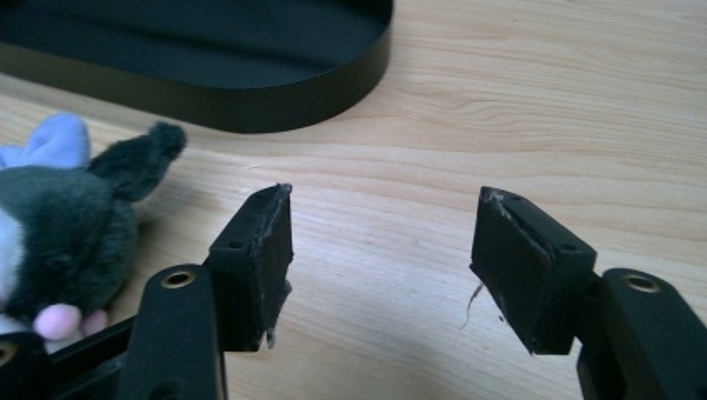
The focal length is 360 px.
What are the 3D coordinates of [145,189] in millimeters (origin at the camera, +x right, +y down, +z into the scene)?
(-79, -4, 138)

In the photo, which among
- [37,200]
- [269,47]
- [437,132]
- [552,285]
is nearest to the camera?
[552,285]

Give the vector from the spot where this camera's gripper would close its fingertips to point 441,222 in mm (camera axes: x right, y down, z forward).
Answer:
(30, 4, 48)

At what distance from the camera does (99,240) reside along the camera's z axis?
0.12 meters

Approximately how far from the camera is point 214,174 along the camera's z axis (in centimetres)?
17.9

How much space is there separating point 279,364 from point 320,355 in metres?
0.01

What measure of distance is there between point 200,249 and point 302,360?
0.214ft

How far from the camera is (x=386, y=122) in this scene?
0.20m

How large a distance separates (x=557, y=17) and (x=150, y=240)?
11.42 inches

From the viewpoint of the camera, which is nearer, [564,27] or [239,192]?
[239,192]

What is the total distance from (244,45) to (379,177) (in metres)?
0.14

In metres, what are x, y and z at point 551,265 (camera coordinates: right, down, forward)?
(0.038, 0.013, 0.069)

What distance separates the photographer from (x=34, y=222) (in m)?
0.11

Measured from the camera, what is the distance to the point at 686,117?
0.20m

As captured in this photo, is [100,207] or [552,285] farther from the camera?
[100,207]

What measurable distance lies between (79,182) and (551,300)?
143 mm

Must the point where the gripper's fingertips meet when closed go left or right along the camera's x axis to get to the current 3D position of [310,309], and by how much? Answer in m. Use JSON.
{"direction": "left", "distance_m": 0.025}

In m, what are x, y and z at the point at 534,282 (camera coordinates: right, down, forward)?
(0.037, 0.017, 0.074)

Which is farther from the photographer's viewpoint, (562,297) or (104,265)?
(104,265)

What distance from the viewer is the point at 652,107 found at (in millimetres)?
200

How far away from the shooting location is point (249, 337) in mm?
73

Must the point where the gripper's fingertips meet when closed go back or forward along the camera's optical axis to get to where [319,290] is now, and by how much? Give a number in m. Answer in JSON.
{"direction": "forward", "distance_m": 0.032}

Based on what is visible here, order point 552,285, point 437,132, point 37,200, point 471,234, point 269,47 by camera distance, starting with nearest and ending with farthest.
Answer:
point 552,285, point 37,200, point 471,234, point 437,132, point 269,47

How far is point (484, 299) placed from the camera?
0.462 ft

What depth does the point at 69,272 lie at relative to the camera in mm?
112

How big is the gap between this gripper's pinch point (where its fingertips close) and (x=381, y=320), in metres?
0.05

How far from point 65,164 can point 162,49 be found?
0.14m
